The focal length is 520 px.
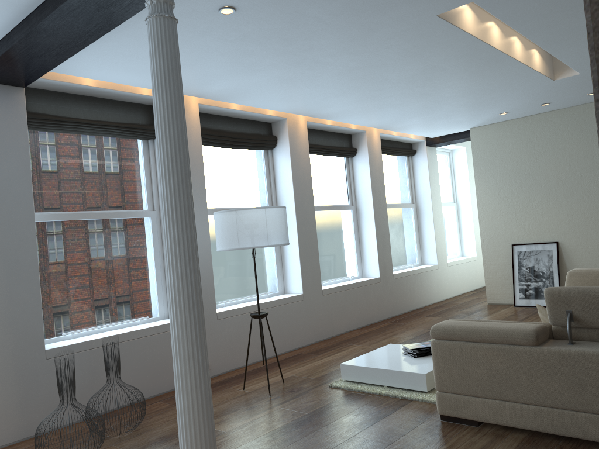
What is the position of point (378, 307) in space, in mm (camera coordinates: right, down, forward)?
(1221, 1284, 8049)

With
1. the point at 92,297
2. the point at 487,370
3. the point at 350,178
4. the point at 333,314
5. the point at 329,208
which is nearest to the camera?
the point at 487,370

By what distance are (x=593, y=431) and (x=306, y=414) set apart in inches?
80.0

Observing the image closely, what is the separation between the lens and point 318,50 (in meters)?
4.43

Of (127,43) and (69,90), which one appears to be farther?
(69,90)

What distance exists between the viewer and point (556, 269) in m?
7.93

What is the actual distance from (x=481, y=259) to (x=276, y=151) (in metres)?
6.13

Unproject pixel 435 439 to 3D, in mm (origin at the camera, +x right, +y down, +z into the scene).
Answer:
(903, 1431, 3443)

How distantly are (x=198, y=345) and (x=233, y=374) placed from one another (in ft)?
10.6

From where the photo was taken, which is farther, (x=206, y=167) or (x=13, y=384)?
(x=206, y=167)

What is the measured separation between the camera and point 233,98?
567cm

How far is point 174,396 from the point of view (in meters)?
5.00

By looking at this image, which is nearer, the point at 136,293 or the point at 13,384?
the point at 13,384

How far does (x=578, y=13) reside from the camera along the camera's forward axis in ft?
13.6

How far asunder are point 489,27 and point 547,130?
12.8ft

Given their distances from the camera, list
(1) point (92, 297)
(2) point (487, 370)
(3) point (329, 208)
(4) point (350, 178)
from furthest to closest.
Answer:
(4) point (350, 178) → (3) point (329, 208) → (1) point (92, 297) → (2) point (487, 370)

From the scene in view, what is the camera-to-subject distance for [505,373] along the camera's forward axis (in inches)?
135

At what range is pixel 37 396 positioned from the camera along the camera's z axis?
4.26 m

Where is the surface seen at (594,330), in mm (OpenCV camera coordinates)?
(1878, 673, 3308)

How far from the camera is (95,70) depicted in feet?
14.5

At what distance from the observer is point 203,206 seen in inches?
224

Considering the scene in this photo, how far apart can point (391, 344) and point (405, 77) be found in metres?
2.84

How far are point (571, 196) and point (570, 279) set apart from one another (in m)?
1.95
